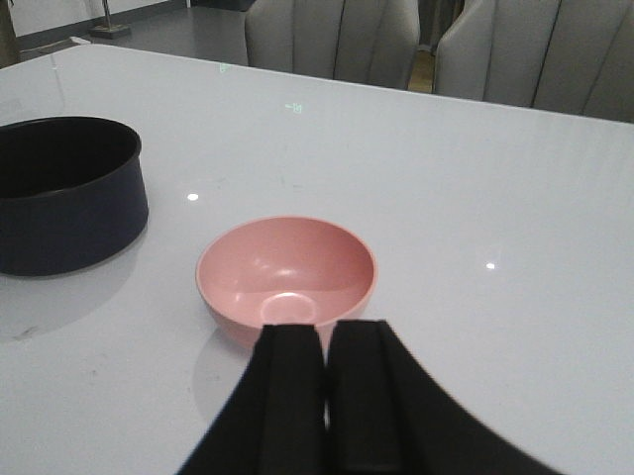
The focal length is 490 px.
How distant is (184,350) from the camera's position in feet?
1.22

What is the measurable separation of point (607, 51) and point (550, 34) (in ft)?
0.43

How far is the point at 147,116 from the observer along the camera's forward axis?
0.75 metres

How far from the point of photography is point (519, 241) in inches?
19.53

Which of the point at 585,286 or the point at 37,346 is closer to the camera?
the point at 37,346

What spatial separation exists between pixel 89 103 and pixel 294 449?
0.83 meters

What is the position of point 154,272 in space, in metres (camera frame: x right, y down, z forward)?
(-0.146, 0.043, 0.445)

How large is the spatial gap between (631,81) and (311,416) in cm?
118.1

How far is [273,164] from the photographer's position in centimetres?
62.4

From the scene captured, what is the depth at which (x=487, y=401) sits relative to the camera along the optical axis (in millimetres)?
340

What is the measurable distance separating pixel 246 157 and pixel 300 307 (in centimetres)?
29.7

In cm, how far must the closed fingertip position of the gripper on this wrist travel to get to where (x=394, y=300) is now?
31.4

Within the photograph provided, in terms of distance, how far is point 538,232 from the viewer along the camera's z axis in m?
0.51

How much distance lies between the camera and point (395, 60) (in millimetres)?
1206

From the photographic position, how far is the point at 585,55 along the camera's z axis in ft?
3.55

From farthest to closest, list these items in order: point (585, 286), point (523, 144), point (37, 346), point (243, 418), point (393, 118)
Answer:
point (393, 118)
point (523, 144)
point (585, 286)
point (37, 346)
point (243, 418)

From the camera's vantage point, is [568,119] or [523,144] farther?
[568,119]

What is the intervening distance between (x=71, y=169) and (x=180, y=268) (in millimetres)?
196

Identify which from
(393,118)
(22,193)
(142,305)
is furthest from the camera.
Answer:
(393,118)

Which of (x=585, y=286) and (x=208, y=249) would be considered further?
(x=585, y=286)

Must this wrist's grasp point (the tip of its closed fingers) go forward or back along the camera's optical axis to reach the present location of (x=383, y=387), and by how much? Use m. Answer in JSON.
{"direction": "back", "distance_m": 0.030}

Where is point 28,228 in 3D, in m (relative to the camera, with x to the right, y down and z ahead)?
(-0.233, 0.002, 0.402)

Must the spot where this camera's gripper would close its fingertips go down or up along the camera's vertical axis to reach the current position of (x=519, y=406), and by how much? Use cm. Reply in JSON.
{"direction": "down", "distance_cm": 9.2}

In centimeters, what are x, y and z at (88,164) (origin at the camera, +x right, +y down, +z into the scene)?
(-24.8, -6.7, 53.9)

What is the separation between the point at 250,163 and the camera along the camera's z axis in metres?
0.62

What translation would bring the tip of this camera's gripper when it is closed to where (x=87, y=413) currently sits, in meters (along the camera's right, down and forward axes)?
(-0.153, 0.092, 0.209)

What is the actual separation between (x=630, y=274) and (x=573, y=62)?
2.677ft
